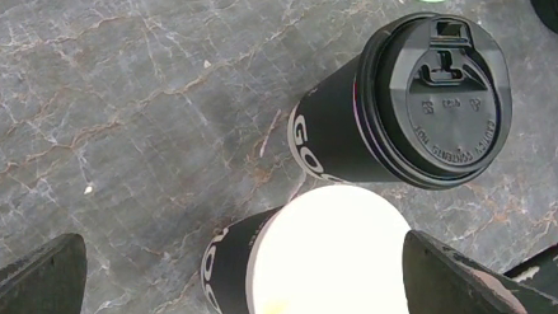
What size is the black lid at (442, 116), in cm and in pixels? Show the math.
True span ≈ 8.2 cm
Opposite edges: (437, 15), (446, 184)
Span in the image = √((446 - 437)² + (184 - 15)²) = 169 px
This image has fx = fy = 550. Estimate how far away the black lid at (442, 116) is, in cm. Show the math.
Depth = focal length × true span / span in the image = 550 × 8.2 / 169 = 26.7 cm
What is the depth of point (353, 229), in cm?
24.6
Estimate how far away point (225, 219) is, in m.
0.34
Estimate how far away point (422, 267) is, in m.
0.13
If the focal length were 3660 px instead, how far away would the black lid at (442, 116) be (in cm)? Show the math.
Depth = focal length × true span / span in the image = 3660 × 8.2 / 169 = 177.6 cm
